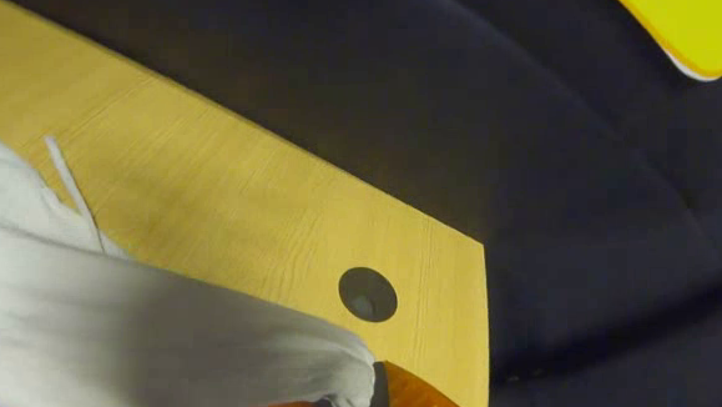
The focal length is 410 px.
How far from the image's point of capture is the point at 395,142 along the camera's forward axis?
13.85 inches

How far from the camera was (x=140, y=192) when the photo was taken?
0.271 meters

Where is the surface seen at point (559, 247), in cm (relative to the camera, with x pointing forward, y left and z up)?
(42.9, -23.5, -6.1)

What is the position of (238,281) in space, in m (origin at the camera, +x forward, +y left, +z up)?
(0.271, 0.087, -0.064)

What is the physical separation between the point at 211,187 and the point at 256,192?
1.60 inches

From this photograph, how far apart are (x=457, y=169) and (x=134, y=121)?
302mm

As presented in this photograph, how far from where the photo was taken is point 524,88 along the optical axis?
0.881ft

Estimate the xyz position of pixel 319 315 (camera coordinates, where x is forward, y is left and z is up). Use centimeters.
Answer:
(28.9, 3.1, -9.6)

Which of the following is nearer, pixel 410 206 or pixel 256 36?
pixel 256 36

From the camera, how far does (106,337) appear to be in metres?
0.179

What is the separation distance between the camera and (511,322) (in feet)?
1.515

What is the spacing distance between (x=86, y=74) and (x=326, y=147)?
0.262 m

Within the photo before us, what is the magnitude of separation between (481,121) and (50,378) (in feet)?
1.181

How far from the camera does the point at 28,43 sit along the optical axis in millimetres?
279

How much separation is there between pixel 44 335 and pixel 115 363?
0.155 ft

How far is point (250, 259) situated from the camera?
29.0 cm

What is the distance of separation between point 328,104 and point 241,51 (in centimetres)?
8.9

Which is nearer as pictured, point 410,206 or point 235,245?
point 235,245

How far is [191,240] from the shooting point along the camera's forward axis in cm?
27.2

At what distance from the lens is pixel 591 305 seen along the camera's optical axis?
15.54 inches
